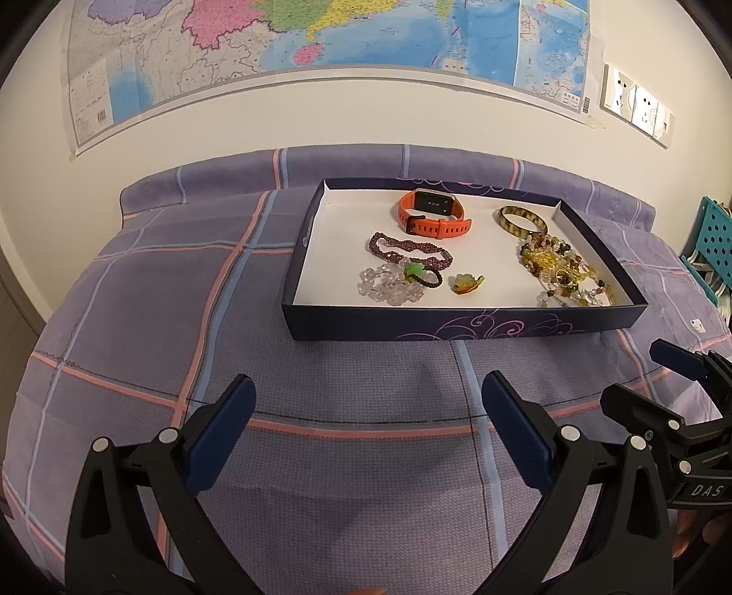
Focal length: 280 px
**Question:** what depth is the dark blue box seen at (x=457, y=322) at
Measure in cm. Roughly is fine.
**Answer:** 16 centimetres

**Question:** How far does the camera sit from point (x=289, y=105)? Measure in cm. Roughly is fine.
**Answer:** 30 centimetres

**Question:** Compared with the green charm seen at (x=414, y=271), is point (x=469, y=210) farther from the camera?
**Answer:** yes

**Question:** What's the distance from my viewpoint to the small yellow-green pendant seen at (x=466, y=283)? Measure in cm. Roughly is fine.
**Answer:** 20 centimetres

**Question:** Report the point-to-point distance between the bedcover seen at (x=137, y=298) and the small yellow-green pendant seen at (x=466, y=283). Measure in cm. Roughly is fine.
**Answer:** 28 centimetres

